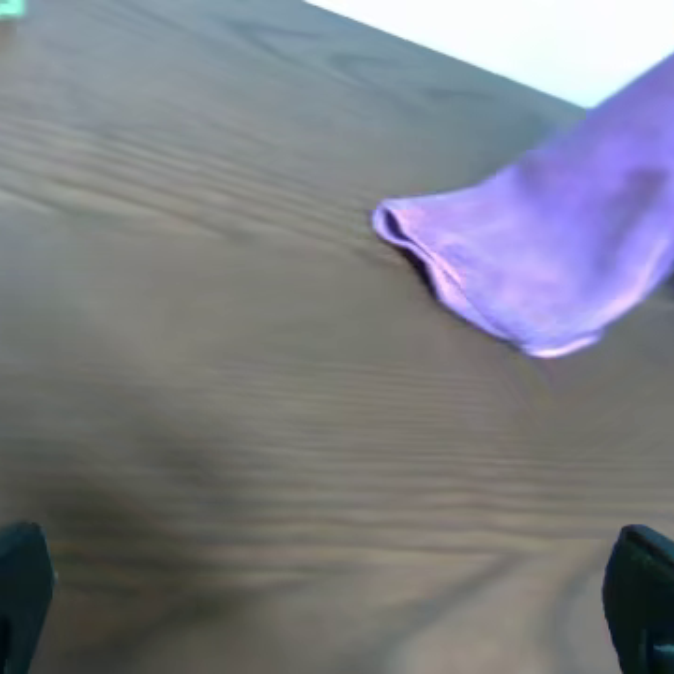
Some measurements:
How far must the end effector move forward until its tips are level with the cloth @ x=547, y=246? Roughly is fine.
33 cm
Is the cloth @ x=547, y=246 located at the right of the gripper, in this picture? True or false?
True
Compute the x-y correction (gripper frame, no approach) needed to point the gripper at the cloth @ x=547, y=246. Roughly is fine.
Right: 15 cm, down: 5 cm
